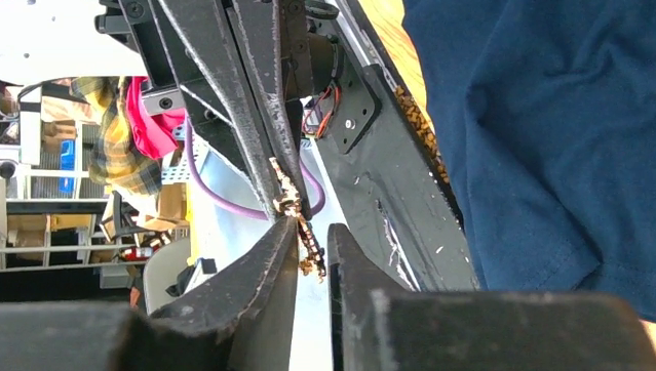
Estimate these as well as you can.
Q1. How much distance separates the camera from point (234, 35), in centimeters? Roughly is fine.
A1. The camera is 15 centimeters from point (234, 35).

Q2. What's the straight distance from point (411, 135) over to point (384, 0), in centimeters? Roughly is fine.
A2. 14 centimeters

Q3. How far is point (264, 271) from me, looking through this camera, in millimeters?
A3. Maybe 97 millimeters.

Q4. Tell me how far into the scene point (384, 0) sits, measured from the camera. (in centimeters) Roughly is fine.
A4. Looks like 41 centimeters.

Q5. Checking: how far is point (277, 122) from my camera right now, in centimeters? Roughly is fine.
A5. Roughly 15 centimeters from the viewpoint.

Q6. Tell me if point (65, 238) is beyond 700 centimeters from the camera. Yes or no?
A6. No

